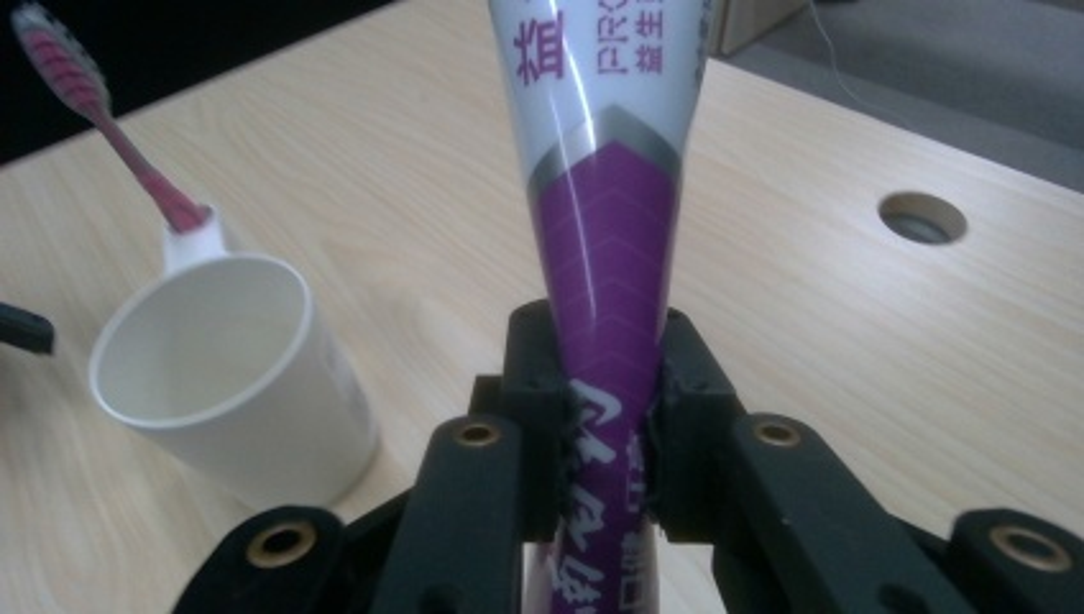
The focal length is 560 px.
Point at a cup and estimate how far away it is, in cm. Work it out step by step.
Location: (223, 374)
Opposite edges: (137, 296), (372, 450)
Apparent size = √((372 − 137)² + (450 − 296)²) = 281 px
Actual size ≈ 11.4 cm
Distance from the camera = focal length × actual size ÷ apparent size = 560 × 11.4 ÷ 281 = 22.7 cm
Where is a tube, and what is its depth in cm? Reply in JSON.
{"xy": [599, 57], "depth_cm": 7.1}
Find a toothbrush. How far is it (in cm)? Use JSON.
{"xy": [65, 67], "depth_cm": 16.6}
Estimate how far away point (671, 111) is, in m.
0.074
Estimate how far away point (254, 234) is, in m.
0.374
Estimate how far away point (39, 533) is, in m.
0.254
